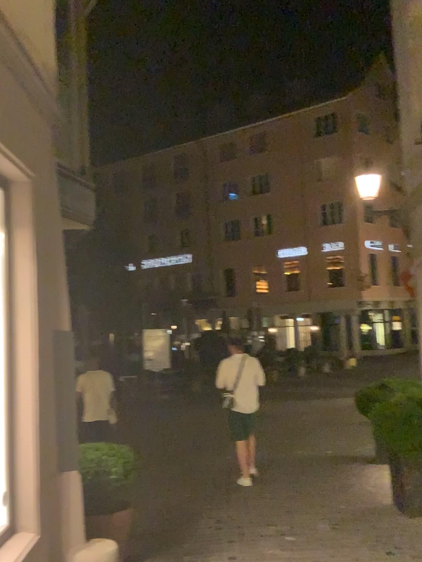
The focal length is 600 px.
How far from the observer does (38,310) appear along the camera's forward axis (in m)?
3.95

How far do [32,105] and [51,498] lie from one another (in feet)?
8.34

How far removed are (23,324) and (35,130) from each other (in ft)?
4.06

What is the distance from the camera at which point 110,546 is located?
4036 millimetres

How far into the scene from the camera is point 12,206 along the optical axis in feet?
12.5

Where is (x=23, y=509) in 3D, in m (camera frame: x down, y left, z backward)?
(1.43, 1.17, -3.70)

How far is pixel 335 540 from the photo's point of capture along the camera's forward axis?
16.2 ft

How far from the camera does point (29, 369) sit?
12.7 ft

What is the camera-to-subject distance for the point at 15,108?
334 centimetres

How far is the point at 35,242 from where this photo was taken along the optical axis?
393cm

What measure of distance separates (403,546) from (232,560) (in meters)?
1.37

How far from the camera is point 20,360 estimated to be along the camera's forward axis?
3.84 m

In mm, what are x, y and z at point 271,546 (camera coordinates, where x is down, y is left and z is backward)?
(2158, -490, -4875)

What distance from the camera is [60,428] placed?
13.5ft

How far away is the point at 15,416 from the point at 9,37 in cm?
226

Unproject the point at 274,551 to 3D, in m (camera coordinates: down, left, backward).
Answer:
(2.15, -0.50, -4.77)
